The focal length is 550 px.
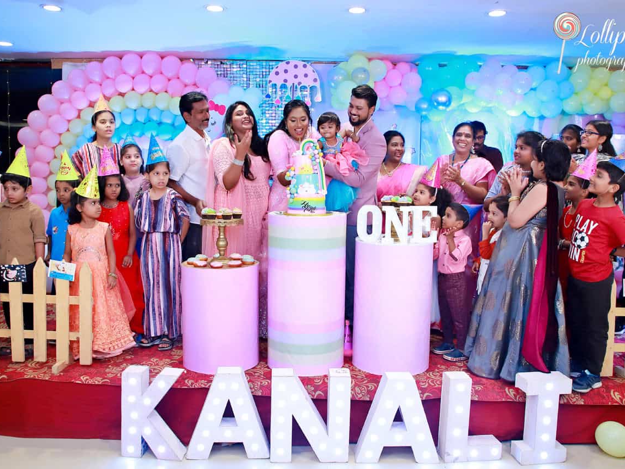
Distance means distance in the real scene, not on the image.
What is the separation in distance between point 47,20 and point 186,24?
123 centimetres

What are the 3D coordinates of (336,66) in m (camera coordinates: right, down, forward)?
(0.26, -1.89, 6.16)

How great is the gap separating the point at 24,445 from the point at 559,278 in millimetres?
2941

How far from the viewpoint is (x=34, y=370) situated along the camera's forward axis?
2.94 metres

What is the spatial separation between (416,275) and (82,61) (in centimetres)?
521

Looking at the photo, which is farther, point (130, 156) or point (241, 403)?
point (130, 156)

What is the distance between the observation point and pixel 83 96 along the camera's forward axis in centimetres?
584

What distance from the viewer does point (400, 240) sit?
3015 mm

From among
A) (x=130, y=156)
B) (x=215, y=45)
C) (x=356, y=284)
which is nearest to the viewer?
(x=356, y=284)

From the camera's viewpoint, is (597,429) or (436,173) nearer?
(597,429)

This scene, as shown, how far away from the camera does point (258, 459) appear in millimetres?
2648

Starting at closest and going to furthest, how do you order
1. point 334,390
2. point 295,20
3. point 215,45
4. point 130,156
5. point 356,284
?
point 334,390
point 356,284
point 130,156
point 295,20
point 215,45

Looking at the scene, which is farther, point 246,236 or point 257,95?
point 257,95

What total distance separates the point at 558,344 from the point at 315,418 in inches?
53.2

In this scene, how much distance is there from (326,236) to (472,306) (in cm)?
121

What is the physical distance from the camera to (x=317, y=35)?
5390 millimetres

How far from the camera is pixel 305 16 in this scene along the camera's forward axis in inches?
185

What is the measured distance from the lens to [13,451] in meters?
2.70

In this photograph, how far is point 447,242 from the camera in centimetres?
351

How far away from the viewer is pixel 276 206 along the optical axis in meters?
3.51

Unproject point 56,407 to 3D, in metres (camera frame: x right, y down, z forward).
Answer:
(-1.35, 0.92, 2.85)

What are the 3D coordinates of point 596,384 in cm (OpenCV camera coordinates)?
(149, 79, 292)

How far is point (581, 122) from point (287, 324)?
4893mm
